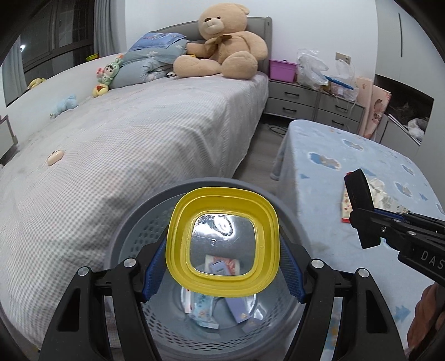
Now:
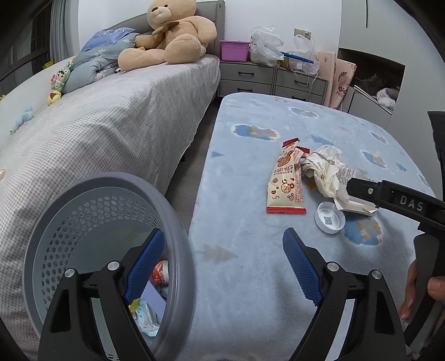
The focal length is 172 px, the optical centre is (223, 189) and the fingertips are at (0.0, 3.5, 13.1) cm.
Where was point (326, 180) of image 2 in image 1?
[375, 203]
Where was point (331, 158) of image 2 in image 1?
[377, 188]
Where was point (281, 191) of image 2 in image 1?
[350, 208]
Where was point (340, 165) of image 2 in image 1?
[384, 194]
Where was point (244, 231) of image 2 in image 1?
[331, 233]
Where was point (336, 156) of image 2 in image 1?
[381, 187]
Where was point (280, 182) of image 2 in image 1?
[349, 202]
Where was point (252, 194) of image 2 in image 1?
[332, 210]
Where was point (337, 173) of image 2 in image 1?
[382, 200]
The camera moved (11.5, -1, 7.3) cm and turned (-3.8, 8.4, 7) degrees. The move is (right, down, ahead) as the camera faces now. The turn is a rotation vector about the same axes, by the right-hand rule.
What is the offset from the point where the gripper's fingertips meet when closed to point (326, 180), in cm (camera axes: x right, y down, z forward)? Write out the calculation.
Match in image 1: (375, 203)
Lens distortion: too large to triangulate
Depth ~ 18.1 cm
Right of the camera ~ 12.6 cm
Down from the camera ~ -1.1 cm
From the fingertips = (right, down, depth) - fingertips = (12.6, -1.1, 18.1) - (0.0, 3.5, 13.1) = (12.6, -4.6, 5.0) cm
Between the fingers? no
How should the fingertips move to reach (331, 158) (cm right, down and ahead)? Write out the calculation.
Match in image 1: (377, 188)
Lens distortion: too large to triangulate
Depth ~ 20.5 cm
Right of the camera ~ 15.2 cm
Down from the camera ~ -4.4 cm
From the fingertips = (right, down, depth) - fingertips = (15.2, -4.4, 20.5) - (0.0, 3.5, 13.1) = (15.2, -7.9, 7.4) cm
Between the fingers? no
